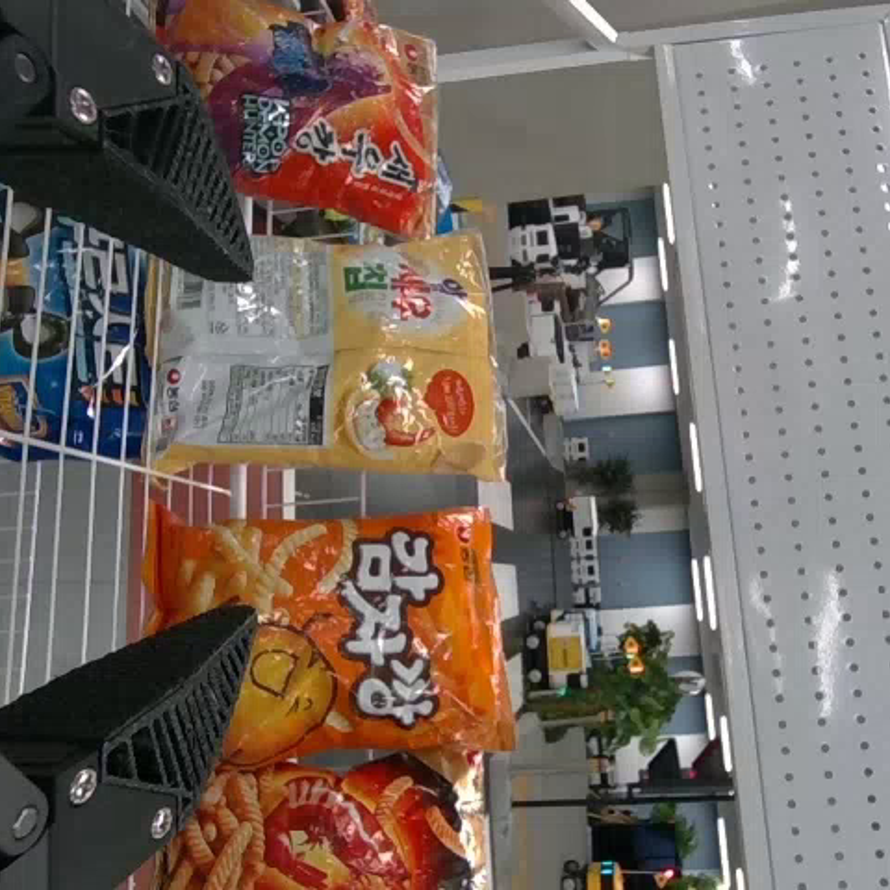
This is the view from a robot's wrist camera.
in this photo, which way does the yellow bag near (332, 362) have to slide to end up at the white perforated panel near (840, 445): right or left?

right

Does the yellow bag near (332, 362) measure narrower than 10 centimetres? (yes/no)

no

